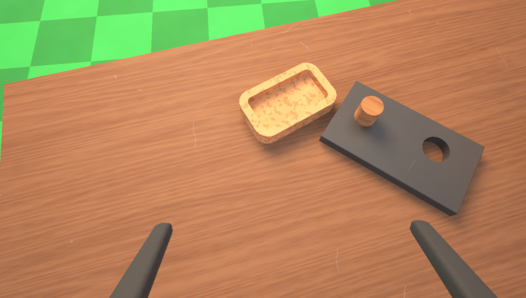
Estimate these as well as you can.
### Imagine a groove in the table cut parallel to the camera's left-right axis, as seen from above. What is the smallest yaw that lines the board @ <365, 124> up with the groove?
roughly 33 degrees

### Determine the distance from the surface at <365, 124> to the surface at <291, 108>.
roughly 6 cm

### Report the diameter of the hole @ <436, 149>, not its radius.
roughly 2 cm

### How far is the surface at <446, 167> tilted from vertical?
roughly 90 degrees

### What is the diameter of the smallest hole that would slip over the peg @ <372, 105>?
roughly 2 cm

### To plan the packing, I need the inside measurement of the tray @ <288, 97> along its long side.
roughly 7 cm

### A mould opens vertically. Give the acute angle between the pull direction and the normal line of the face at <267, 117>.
roughly 0 degrees

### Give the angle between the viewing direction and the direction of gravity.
roughly 22 degrees

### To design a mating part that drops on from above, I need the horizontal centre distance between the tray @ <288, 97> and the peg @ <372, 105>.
roughly 7 cm

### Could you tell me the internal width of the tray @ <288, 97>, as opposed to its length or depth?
roughly 3 cm

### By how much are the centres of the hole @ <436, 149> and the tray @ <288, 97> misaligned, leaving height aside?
roughly 13 cm

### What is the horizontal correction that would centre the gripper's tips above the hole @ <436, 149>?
roughly 15 cm

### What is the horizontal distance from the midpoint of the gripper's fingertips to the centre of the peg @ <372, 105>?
roughly 13 cm

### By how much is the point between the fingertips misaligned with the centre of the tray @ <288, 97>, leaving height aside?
roughly 12 cm

